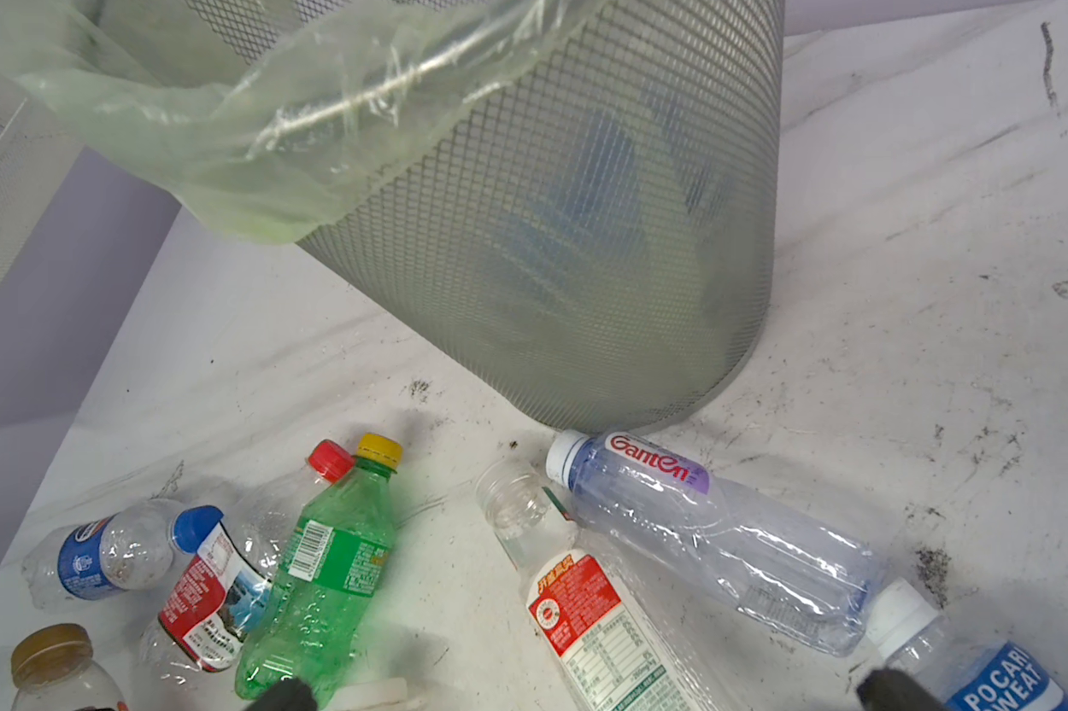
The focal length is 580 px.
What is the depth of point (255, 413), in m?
0.500
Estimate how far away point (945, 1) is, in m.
0.439
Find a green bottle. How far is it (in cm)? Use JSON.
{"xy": [298, 643], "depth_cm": 33.8}
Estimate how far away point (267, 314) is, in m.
0.546
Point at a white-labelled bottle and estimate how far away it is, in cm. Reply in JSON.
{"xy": [794, 573], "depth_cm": 27.0}
